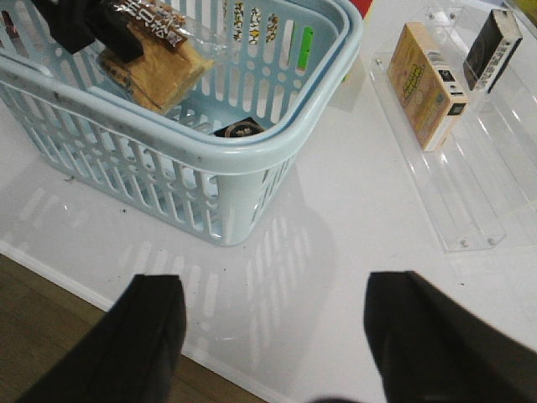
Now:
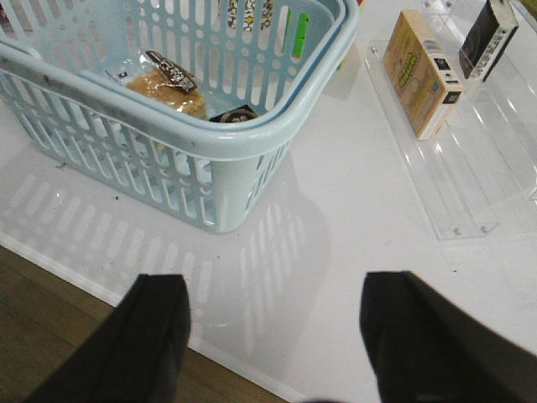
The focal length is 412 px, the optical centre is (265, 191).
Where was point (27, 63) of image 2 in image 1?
[37, 80]
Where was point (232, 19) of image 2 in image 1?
[237, 33]
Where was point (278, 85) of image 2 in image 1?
[283, 97]
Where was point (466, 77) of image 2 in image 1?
[471, 89]
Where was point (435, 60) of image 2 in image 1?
[440, 71]
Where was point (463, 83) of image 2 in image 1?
[468, 95]
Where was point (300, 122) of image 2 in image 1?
[306, 136]
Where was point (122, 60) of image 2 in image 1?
hidden
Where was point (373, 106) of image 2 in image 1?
[378, 117]
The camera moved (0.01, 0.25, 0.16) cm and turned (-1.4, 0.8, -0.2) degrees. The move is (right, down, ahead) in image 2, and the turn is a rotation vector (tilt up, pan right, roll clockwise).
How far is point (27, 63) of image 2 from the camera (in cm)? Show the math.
In image 1: (37, 80)
Lens distortion: small
Corrected for the turn = (37, 80) rotated by (1.4, -0.8, 0.2) degrees = (28, 67)
Disparity in y = 67 - 63 = 4 px, too small to triangulate
Estimated depth: about 27.5 cm
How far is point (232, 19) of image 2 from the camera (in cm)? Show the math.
In image 1: (237, 33)
Lens distortion: small
Corrected for the turn = (237, 33) rotated by (1.4, -0.8, 0.2) degrees = (231, 21)
Disparity in y = 21 - 19 = 2 px, too small to triangulate
Estimated depth: about 43.8 cm
